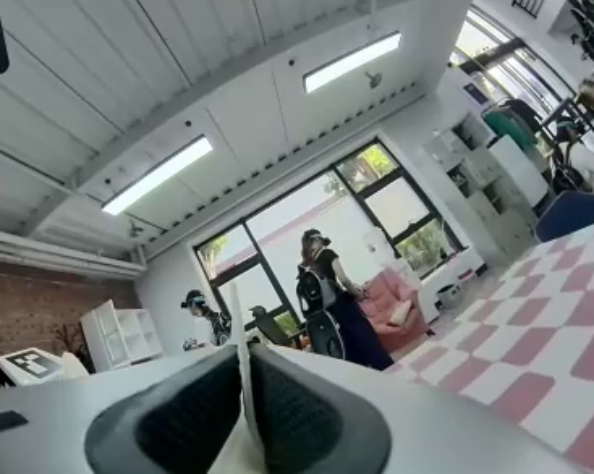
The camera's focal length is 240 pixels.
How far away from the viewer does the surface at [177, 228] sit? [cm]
359.3 centimetres
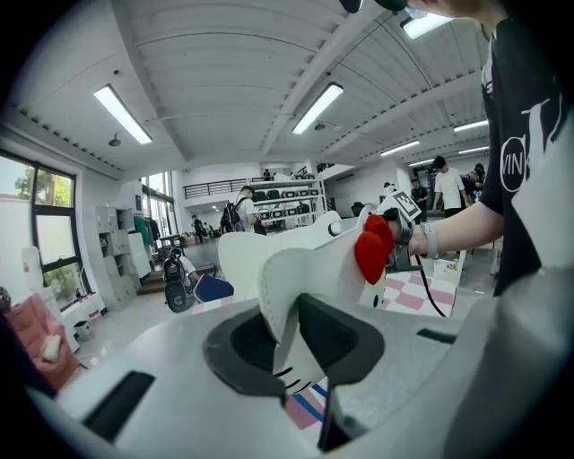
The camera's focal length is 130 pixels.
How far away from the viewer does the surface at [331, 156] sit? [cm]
440.7 centimetres
